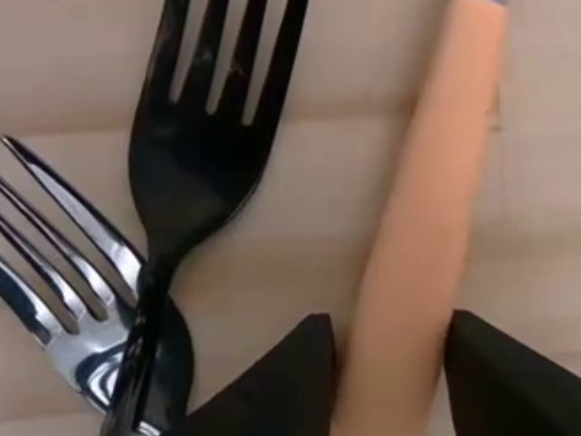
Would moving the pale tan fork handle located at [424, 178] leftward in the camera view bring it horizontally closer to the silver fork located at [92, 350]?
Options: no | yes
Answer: yes
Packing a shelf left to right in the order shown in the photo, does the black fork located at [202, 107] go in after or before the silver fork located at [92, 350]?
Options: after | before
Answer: after
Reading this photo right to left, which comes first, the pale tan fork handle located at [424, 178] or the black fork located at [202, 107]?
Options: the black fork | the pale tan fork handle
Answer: the pale tan fork handle
